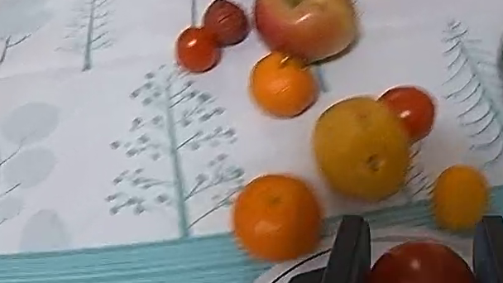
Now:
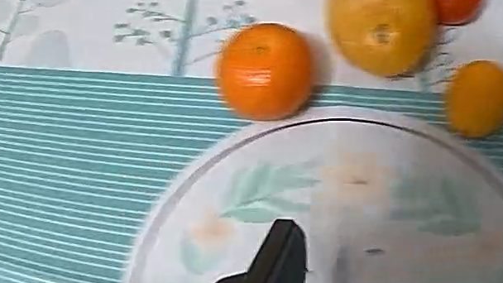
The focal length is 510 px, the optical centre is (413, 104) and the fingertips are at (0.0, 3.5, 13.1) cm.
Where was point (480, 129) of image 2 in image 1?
[467, 222]
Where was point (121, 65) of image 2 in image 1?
[125, 236]
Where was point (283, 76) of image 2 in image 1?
[297, 218]
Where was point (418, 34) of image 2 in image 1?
[401, 156]
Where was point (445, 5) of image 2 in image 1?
[409, 124]
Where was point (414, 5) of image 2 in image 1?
[396, 133]
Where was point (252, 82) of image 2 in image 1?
[270, 230]
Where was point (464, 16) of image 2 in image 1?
[424, 130]
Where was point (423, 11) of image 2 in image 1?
[403, 136]
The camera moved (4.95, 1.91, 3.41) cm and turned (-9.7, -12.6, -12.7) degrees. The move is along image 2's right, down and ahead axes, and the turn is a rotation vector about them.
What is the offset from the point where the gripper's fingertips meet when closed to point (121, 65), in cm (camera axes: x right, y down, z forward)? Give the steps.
Same point in image 1: (125, 236)
Lens distortion: noticeable, but triangulation still works here
With the camera's turn undone = (125, 236) rotated by (9.7, 12.6, 12.7) degrees = (252, 92)
Disparity in x = 252 - 121 = 131 px
Pixels from centre = 252 - 413 = -161 px
Depth = (focal length * move right - pixels from centre * move ahead) / disparity = (510 * 4.95 - (-161) * 3.41) / 131 = (2524.5 - (-549.01)) / 131 = 3073.51 / 131 = 23.5 cm
Right of the camera ≈ -15.3 cm
Down from the camera ≈ -2.0 cm
From the fingertips = (right, down, depth) - fingertips = (-15.3, -2.0, 23.5) - (0.0, 3.5, 13.1) = (-15.3, -5.5, 10.4) cm
If I closed now, would that point be between the fingertips? no
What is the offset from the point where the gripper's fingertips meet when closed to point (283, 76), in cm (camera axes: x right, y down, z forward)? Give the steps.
Same point in image 1: (297, 218)
Lens distortion: small
With the camera's turn undone = (297, 218) rotated by (9.7, 12.6, 12.7) degrees = (400, 114)
Disparity in x = 400 - 283 = 117 px
Pixels from centre = 400 - 413 = -13 px
Depth = (focal length * move right - pixels from centre * move ahead) / disparity = (510 * 4.95 - (-13) * 3.41) / 117 = (2524.5 - (-44.33)) / 117 = 2568.83 / 117 = 22.0 cm
Right of the camera ≈ -5.7 cm
Down from the camera ≈ -1.3 cm
From the fingertips = (right, down, depth) - fingertips = (-5.7, -1.3, 22.0) - (0.0, 3.5, 13.1) = (-5.7, -4.8, 8.9) cm
If I closed now, would that point be between the fingertips? no
